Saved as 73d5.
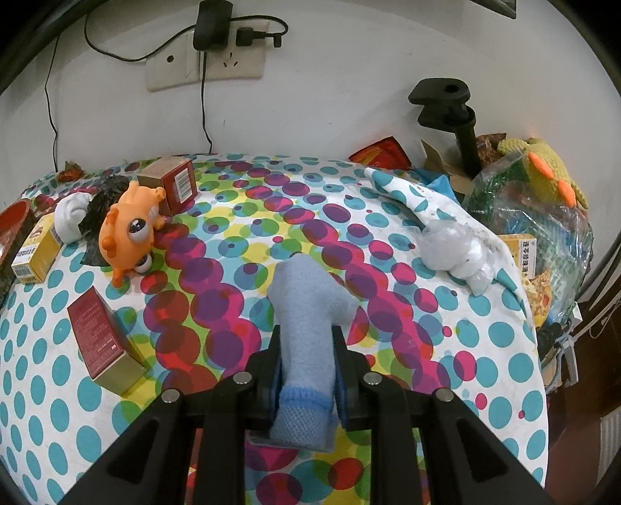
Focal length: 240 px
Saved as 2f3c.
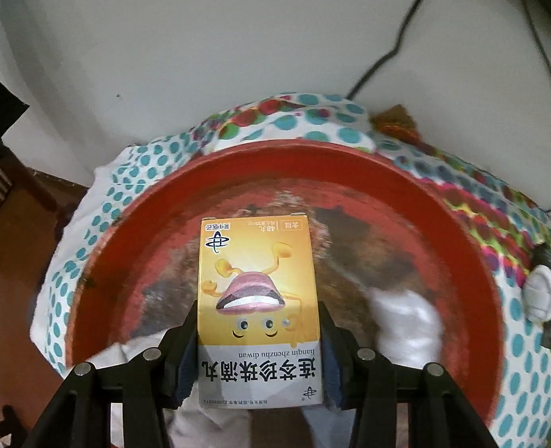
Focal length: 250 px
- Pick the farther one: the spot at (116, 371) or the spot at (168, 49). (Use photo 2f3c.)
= spot at (168, 49)
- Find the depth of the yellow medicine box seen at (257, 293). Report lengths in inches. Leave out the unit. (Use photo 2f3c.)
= 3.9
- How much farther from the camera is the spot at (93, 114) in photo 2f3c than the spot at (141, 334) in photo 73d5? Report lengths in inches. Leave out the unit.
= 13.1
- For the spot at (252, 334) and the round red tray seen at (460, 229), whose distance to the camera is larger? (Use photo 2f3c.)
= round red tray seen at (460, 229)
